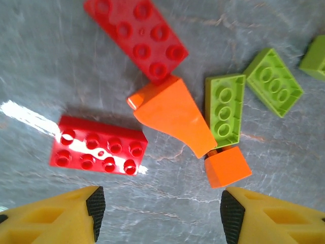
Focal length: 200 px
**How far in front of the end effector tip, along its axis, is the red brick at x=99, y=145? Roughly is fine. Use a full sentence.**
Looking down the gripper's axis, the fingertips are behind the red brick at x=99, y=145 by 5 centimeters.

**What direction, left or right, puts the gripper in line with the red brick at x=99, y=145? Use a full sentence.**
To grasp the red brick at x=99, y=145, the jaws have to slide left.

